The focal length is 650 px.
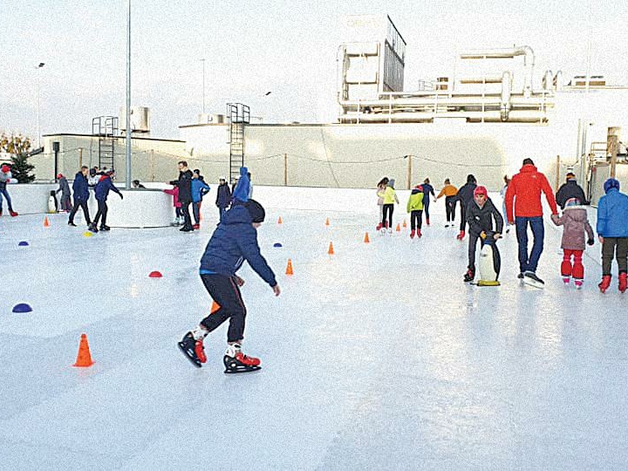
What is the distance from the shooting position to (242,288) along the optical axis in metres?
8.80

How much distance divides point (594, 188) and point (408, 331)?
38.8 feet

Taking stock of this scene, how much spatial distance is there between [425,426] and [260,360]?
5.78 ft

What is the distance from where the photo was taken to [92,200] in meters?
19.0

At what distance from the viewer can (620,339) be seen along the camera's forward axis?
6.35 metres

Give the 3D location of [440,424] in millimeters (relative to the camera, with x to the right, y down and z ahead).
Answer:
(793, 1180, 4072)

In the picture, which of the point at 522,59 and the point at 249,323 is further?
the point at 522,59

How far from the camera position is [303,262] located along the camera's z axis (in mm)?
11687

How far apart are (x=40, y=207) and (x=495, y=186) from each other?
20.7 meters

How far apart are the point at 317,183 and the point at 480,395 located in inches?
1208

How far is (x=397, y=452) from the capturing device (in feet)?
12.0

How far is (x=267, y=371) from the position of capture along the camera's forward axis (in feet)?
17.0

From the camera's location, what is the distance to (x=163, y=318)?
6996 millimetres

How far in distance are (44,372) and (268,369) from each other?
5.66 feet

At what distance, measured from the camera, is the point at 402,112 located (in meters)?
35.9

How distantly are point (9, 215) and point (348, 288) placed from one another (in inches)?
678

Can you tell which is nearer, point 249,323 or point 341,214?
point 249,323

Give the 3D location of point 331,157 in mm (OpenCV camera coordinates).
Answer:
(910, -4183, 34909)

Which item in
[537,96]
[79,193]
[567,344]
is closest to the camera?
[567,344]

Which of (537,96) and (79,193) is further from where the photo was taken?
(537,96)

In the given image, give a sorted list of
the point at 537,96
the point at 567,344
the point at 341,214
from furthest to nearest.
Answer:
the point at 537,96 → the point at 341,214 → the point at 567,344

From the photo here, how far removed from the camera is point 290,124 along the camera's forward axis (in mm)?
36059

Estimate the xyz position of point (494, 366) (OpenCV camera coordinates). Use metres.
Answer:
(1.48, 1.08, 5.38)
